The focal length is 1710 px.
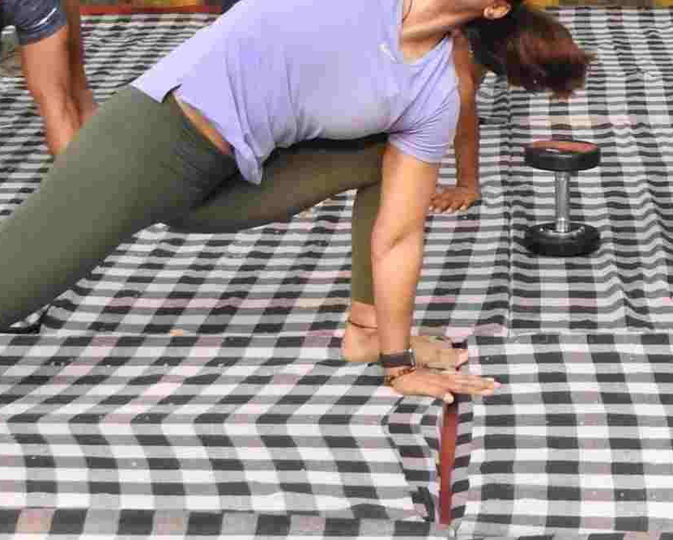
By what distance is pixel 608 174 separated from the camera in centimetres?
434

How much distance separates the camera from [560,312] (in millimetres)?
3555

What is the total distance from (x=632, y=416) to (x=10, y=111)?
8.32ft

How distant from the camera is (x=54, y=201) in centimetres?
294

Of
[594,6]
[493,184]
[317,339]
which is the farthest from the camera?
[594,6]

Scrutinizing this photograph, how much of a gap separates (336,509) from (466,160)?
56.5 inches

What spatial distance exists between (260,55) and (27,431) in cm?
78

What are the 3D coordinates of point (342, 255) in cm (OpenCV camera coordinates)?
(1, -3, 391)

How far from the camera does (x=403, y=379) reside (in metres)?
3.14

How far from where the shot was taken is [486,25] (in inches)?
117

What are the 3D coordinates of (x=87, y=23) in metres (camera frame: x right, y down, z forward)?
(-0.85, -0.84, 5.83)

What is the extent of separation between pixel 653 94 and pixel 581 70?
198 cm

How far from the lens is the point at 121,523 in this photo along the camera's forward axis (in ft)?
9.37

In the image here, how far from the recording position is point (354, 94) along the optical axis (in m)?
2.94

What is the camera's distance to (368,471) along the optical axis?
9.67 ft

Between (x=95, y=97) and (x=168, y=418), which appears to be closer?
(x=168, y=418)

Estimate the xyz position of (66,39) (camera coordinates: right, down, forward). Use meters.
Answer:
(-0.61, -0.52, 3.89)

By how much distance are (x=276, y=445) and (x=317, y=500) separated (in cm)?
16

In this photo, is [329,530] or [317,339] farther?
[317,339]

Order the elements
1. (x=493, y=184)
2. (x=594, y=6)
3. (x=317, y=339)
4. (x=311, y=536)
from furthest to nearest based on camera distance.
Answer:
(x=594, y=6) > (x=493, y=184) > (x=317, y=339) > (x=311, y=536)

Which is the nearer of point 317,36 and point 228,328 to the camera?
point 317,36

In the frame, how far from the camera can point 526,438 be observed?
3.02 meters

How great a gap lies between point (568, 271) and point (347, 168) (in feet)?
2.61
